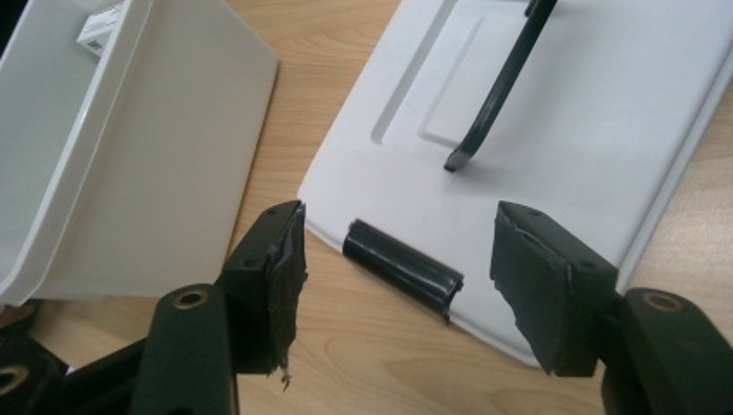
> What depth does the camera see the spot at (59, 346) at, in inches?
Looks like 14.5 inches.
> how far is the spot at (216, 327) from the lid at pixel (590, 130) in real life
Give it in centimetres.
Best guess: 17.4 centimetres.
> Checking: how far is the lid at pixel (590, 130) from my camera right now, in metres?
Somewhere near 0.168 metres.
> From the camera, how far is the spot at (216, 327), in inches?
It's about 2.4 inches away.
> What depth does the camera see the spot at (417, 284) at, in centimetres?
18.6 centimetres, roughly.
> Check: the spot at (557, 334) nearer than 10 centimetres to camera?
yes
